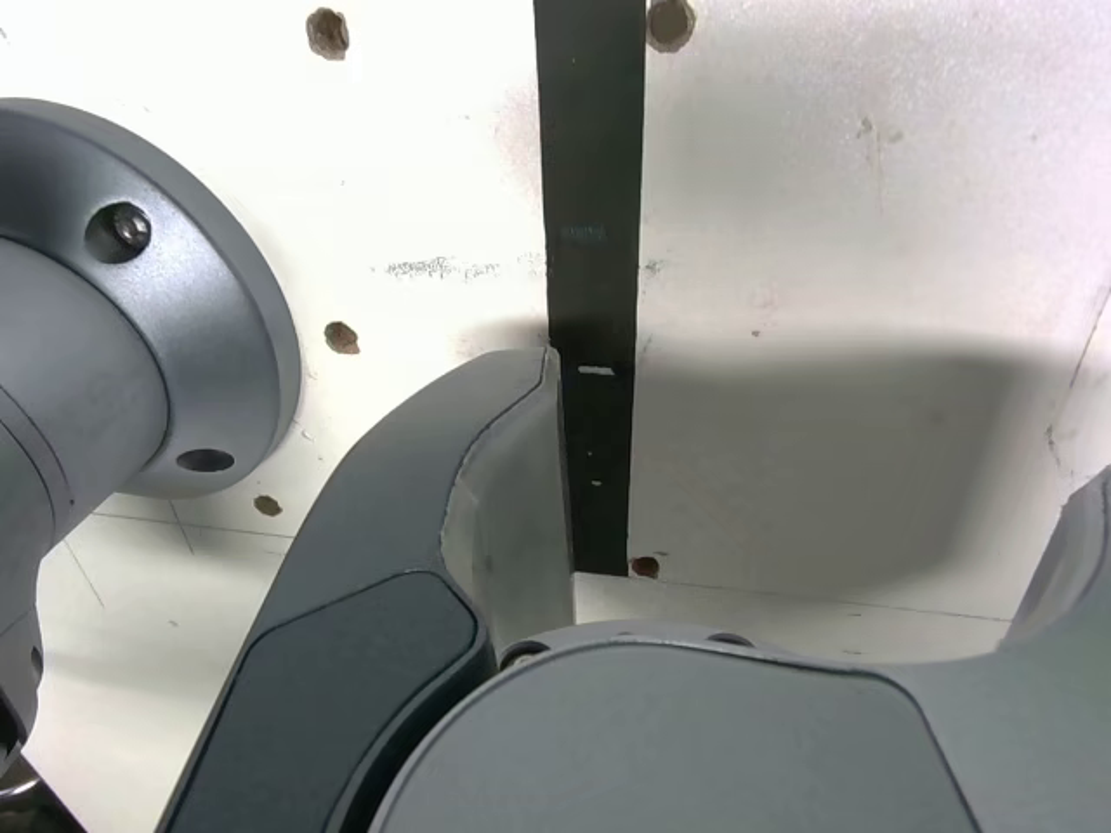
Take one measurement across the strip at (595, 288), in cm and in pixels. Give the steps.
Real size: about 1.9 cm
Opposite edges: (547, 288), (636, 288)
Apparent size = 636 - 547 = 89 px
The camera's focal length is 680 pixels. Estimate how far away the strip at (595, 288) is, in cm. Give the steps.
Distance = focal length * real size / apparent size = 680 * 1.9 / 89 = 14.5 cm
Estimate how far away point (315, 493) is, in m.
0.199
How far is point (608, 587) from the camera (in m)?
0.201
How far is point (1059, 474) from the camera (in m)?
0.154
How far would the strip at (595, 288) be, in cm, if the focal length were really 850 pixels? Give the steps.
Distance = focal length * real size / apparent size = 850 * 1.9 / 89 = 18.1 cm
